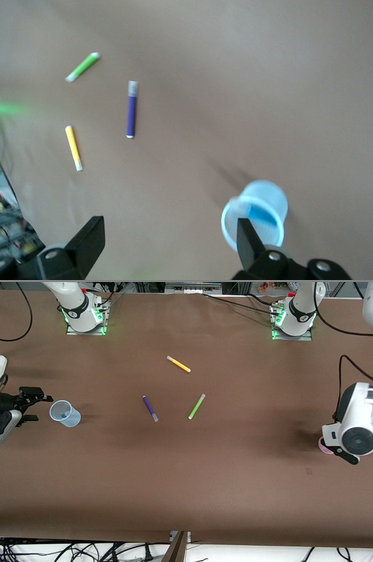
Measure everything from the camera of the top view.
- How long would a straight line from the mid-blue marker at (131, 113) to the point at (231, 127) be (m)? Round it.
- 0.24 metres
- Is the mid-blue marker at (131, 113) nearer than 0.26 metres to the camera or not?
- no
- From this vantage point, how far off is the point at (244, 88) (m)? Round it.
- Roughly 0.39 metres.
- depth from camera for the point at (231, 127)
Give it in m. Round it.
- It's 0.41 metres away.
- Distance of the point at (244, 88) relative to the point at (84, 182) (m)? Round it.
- It's about 0.52 metres.
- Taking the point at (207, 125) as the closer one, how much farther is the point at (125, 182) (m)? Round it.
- 0.13 metres, approximately.
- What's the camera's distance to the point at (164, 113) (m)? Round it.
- Depth: 0.48 metres.
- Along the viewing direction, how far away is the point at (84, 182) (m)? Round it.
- Looks like 0.65 metres.
